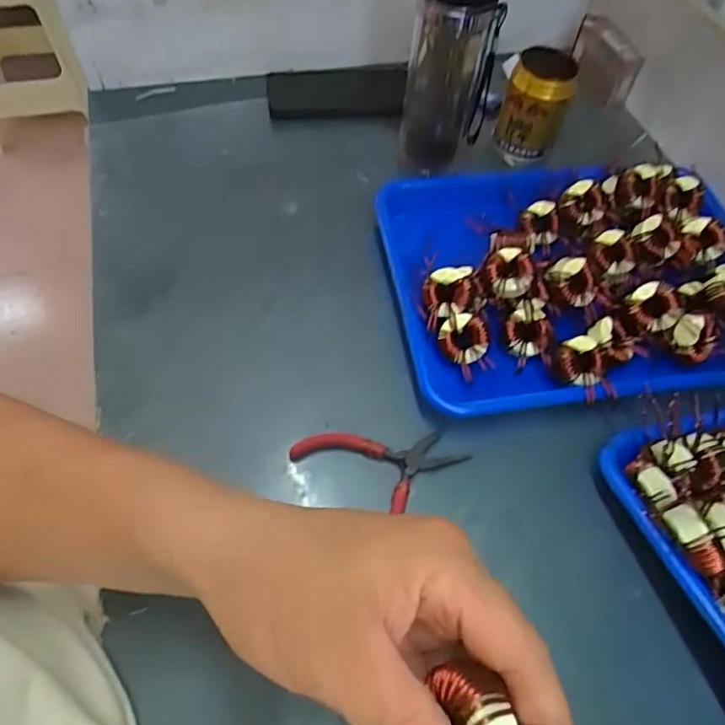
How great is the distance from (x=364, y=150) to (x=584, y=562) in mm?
443

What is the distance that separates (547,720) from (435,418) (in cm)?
26.5

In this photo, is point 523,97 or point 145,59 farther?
point 145,59

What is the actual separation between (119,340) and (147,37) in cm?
36.4

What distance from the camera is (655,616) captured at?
37.7 cm

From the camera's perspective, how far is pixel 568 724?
18.7 centimetres

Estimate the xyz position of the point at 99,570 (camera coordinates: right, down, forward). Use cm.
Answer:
(-11.8, 9.3, 26.1)

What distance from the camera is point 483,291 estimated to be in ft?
1.580

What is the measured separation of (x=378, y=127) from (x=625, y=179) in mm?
258

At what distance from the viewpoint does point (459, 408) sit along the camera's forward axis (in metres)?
0.416

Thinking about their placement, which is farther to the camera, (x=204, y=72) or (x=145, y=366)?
(x=204, y=72)

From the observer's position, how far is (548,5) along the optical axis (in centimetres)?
68.5

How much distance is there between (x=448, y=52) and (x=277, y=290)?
25.0 cm

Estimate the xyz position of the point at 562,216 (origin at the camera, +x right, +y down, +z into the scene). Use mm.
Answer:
(180, -132, 525)

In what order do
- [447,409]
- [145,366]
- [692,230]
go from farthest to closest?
[692,230], [145,366], [447,409]

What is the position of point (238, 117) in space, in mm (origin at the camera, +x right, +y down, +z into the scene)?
(-138, -274, 652)

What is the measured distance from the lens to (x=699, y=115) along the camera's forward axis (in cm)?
67.4

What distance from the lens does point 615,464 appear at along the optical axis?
404 mm

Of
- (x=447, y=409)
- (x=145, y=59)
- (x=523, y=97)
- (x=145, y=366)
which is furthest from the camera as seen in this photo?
(x=145, y=59)

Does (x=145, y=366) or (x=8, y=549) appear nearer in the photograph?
(x=8, y=549)

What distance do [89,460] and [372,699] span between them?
16.6 cm

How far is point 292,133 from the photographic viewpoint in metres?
0.646

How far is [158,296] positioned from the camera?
511 mm
